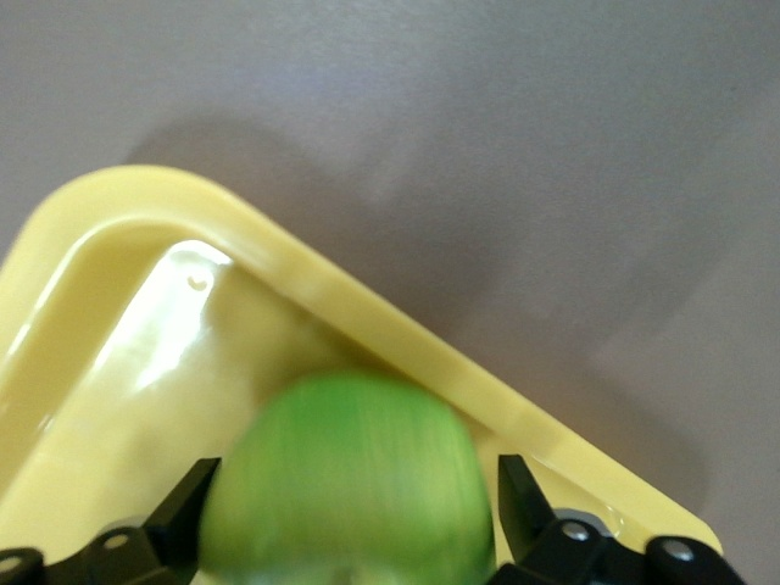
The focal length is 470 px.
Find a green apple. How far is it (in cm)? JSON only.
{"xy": [354, 484], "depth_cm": 10.4}
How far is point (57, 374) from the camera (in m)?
0.14
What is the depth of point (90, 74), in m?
0.13
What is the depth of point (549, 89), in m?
0.14
